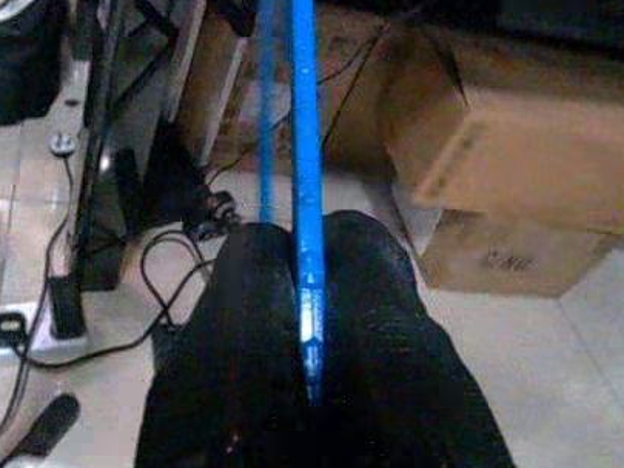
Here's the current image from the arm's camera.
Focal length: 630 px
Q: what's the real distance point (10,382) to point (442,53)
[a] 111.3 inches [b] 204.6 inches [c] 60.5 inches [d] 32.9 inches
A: d
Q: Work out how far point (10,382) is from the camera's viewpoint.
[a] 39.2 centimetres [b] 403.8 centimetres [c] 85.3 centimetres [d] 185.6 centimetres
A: c
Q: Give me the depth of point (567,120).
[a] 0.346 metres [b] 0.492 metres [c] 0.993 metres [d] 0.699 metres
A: c
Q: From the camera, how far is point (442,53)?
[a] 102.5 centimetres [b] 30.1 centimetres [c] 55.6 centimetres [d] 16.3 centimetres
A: a
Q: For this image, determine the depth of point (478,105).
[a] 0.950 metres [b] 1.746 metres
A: a
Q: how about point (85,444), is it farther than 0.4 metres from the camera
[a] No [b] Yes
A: b
